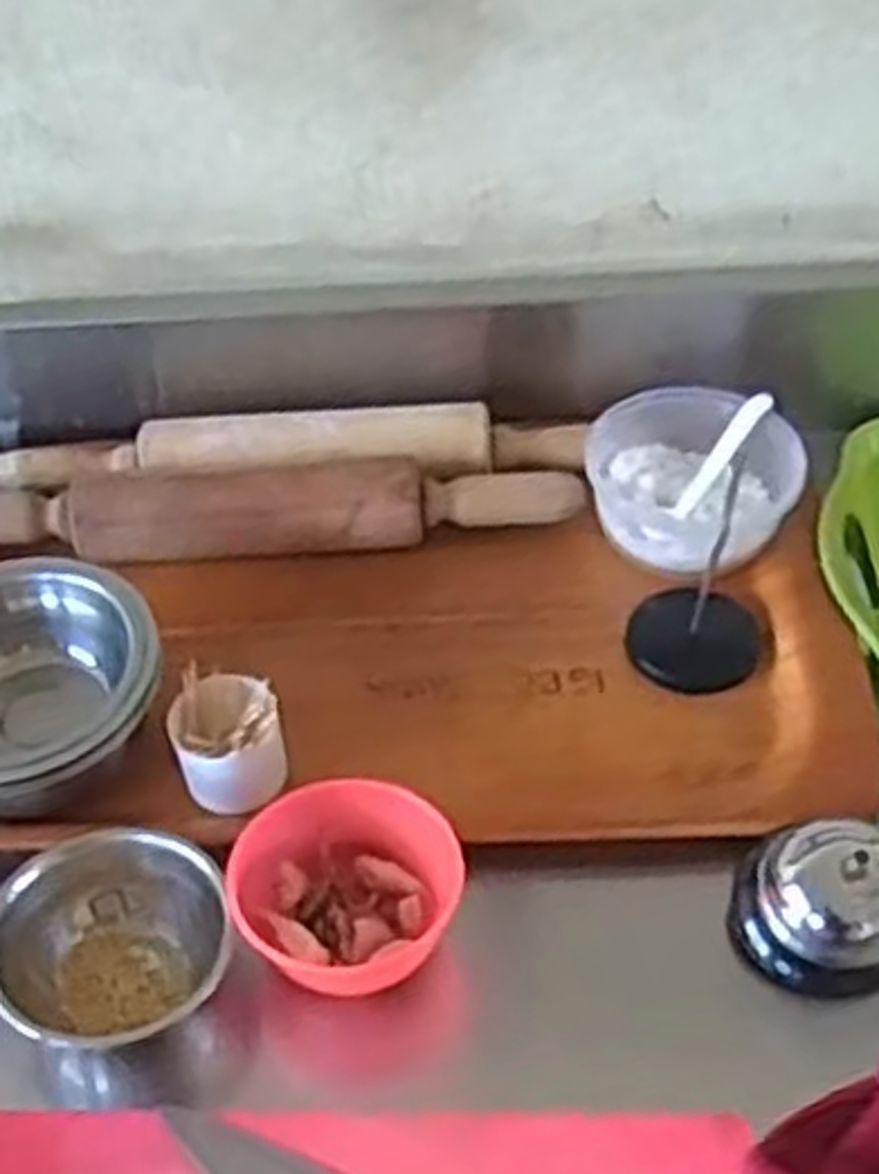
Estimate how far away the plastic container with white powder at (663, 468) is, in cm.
81.0
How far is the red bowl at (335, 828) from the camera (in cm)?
67.4
